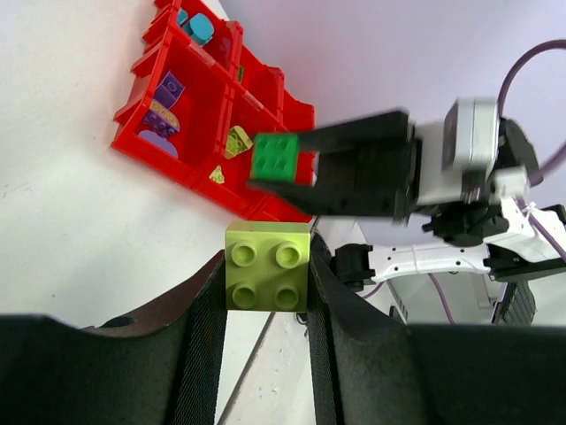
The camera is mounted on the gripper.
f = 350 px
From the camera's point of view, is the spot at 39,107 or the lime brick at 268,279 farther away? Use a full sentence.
Looking at the lime brick at 268,279 and the spot at 39,107, the one further back is the spot at 39,107.

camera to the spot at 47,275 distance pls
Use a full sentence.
The camera sees the spot at 47,275 at a depth of 0.350m.

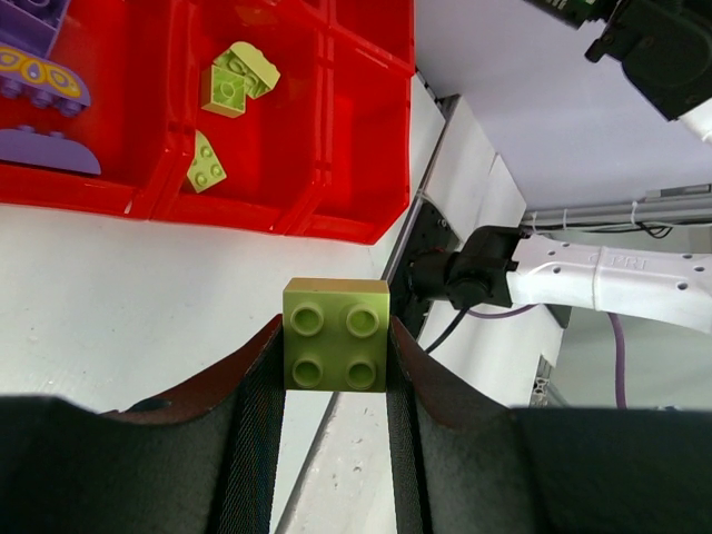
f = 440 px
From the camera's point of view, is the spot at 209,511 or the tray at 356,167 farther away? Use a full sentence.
Looking at the tray at 356,167 and the spot at 209,511, the one further back is the tray at 356,167.

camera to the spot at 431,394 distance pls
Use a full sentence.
The camera sees the spot at 431,394 at a depth of 0.083m.

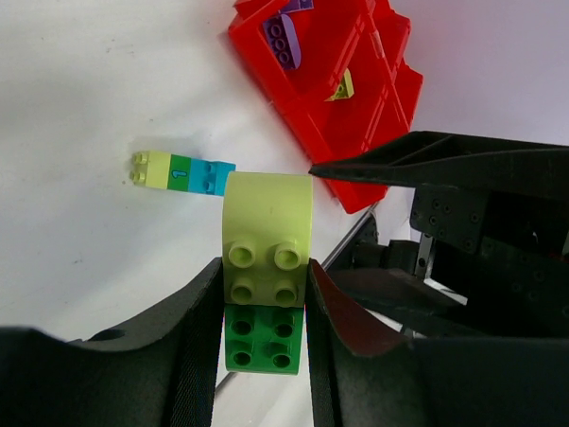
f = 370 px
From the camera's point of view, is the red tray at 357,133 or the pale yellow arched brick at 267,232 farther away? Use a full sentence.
Looking at the pale yellow arched brick at 267,232 and the red tray at 357,133, the one further back is the red tray.

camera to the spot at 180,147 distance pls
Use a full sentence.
The camera sees the spot at 180,147 at a depth of 0.369m.

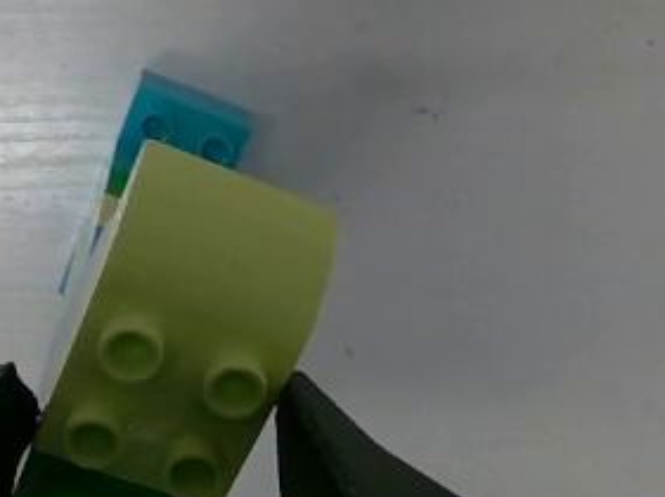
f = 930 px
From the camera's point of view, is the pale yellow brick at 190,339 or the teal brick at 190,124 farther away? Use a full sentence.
Looking at the teal brick at 190,124 and the pale yellow brick at 190,339, the one further back is the teal brick.

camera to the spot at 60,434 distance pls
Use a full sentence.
The camera sees the spot at 60,434 at a depth of 0.132m.

